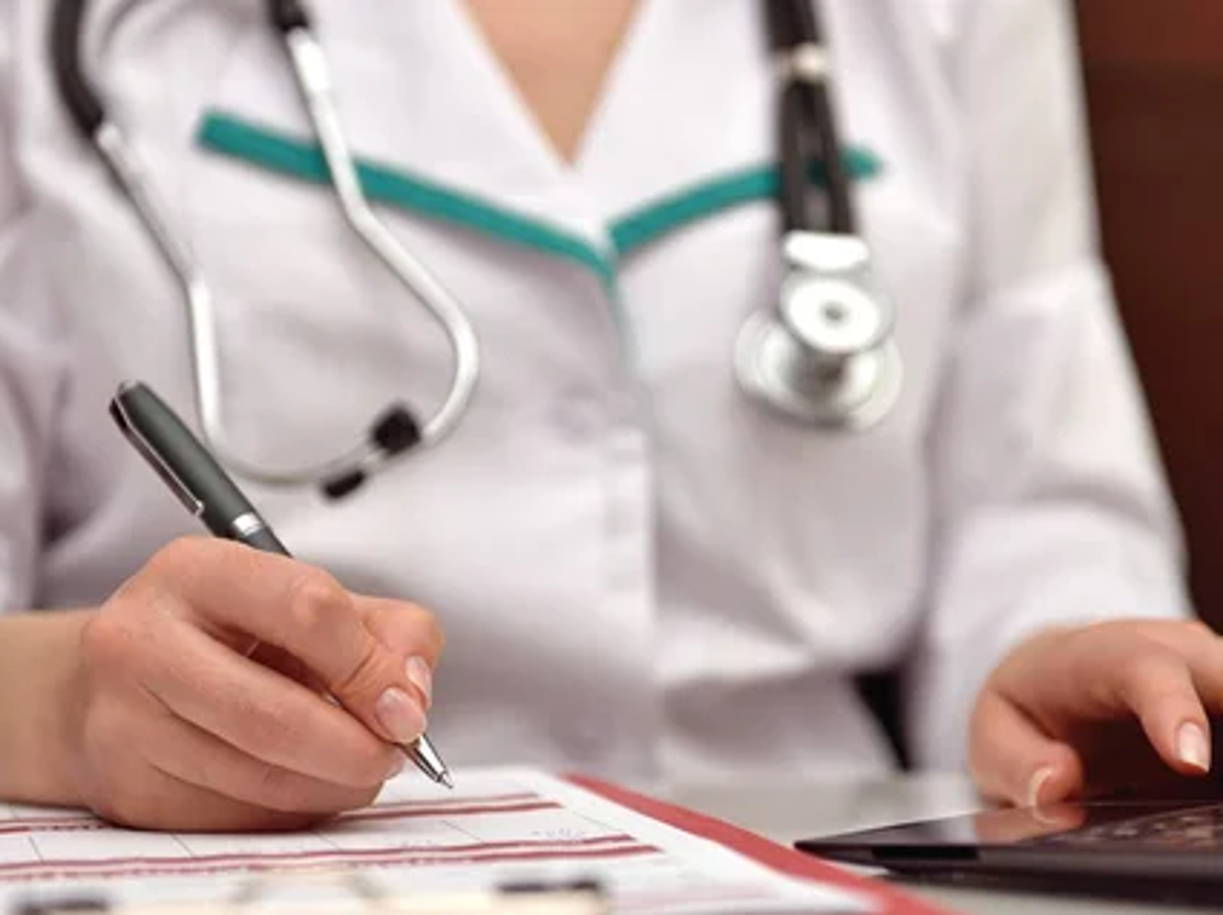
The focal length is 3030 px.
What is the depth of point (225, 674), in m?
0.713
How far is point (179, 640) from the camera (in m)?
0.724
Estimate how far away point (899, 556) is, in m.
1.132
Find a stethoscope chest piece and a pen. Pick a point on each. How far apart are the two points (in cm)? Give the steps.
Stethoscope chest piece: at (824, 338), depth ≈ 104.0 cm
Pen: at (217, 502), depth ≈ 78.4 cm
Gap across the image ≈ 18.0 cm
Depth gap = 104.0 - 78.4 = 25.6 cm
Straight-line distance = sqrt(gap across the image^2 + depth gap^2) = sqrt(18.0^2 + 25.6^2) = 31.3 cm
